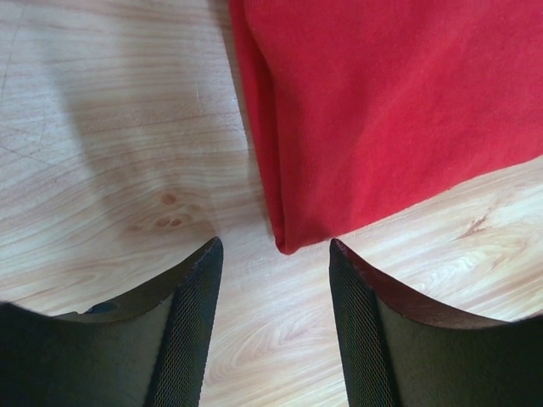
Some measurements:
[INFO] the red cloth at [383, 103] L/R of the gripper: Right.
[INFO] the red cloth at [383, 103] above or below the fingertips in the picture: Above.
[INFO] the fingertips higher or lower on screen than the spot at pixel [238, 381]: Higher.
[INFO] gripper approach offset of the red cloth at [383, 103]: 31 mm.
